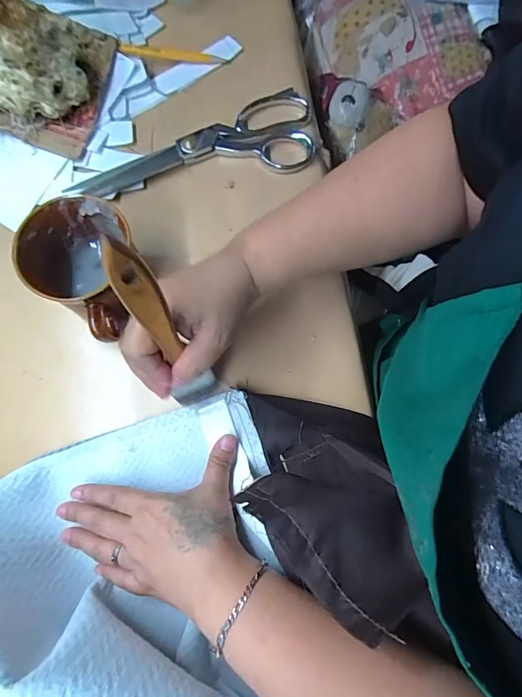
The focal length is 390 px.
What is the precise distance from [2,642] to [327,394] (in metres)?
0.27

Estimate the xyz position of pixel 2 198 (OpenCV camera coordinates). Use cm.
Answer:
(-24.3, -13.7, 40.6)

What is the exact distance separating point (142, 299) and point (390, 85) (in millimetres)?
415

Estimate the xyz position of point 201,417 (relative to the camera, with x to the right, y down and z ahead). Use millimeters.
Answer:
(-49, 62, 331)

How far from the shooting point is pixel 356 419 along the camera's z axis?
1.034 feet

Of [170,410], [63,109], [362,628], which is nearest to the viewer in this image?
[362,628]

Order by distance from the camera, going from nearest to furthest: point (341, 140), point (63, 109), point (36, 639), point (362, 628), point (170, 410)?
point (362, 628) < point (36, 639) < point (170, 410) < point (63, 109) < point (341, 140)

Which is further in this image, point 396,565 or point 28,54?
point 28,54

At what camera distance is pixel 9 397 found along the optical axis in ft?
1.16

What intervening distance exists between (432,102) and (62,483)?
536 mm

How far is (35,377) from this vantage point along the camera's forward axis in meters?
0.35

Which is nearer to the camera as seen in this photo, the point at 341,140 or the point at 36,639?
the point at 36,639

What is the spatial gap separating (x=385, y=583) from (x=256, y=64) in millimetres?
488

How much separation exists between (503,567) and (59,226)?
1.252ft

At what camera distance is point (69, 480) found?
1.045 feet

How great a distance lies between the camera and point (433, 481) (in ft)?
0.49

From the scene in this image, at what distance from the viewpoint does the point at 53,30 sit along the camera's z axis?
37.1 centimetres

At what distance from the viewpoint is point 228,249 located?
28.6 centimetres

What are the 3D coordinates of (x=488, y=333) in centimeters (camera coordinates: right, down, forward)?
(10.3, -0.6, 17.0)

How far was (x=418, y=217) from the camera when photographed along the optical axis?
274mm

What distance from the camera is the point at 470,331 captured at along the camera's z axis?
18.0cm

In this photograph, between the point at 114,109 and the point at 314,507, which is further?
the point at 114,109

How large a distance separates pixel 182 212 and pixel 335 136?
193mm
